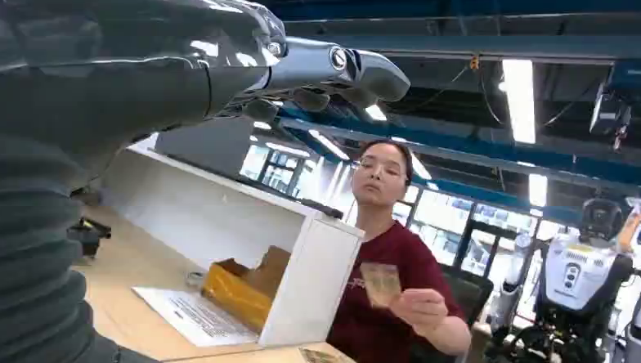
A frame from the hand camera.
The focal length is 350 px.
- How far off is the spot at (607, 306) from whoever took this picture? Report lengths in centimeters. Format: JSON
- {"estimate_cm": 154.3}
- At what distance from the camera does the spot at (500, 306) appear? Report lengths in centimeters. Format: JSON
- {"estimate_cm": 185.7}
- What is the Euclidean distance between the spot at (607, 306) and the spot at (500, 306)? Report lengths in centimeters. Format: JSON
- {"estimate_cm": 45.6}
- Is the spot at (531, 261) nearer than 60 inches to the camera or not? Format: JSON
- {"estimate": false}
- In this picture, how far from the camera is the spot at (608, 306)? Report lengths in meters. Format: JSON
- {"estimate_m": 1.542}
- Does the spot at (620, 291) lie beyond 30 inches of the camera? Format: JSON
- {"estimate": true}
